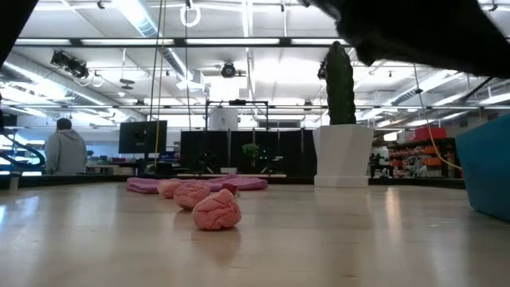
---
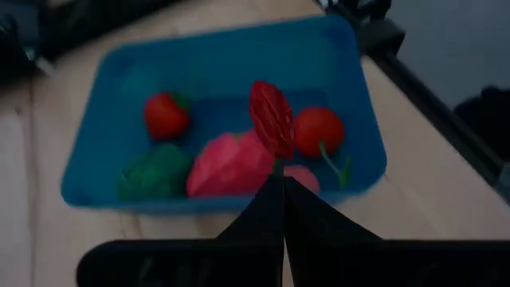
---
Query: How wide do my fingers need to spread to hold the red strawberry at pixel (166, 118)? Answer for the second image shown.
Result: 0.034m
